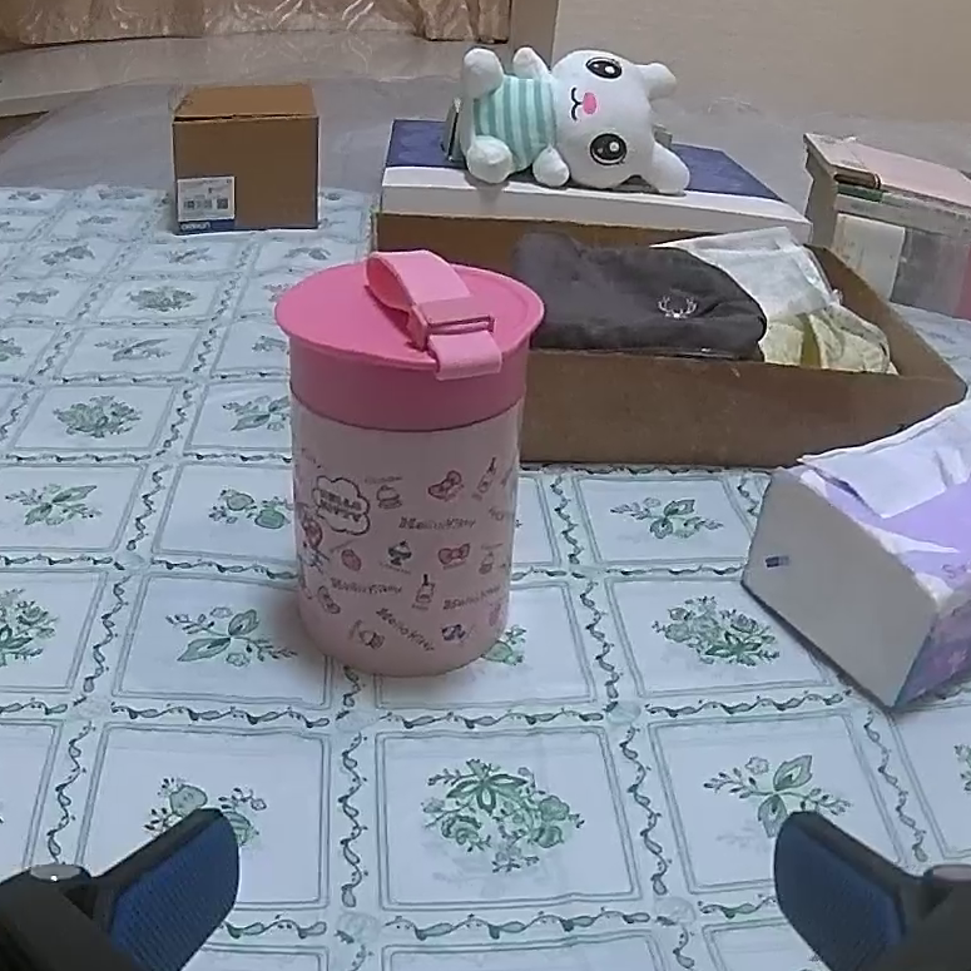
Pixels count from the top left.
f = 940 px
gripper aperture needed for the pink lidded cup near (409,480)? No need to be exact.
8 cm.
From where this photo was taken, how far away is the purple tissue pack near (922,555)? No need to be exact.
32 cm.
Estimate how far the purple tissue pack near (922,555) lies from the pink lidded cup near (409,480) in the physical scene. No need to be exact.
19 cm.
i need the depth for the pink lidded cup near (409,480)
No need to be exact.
30 cm.
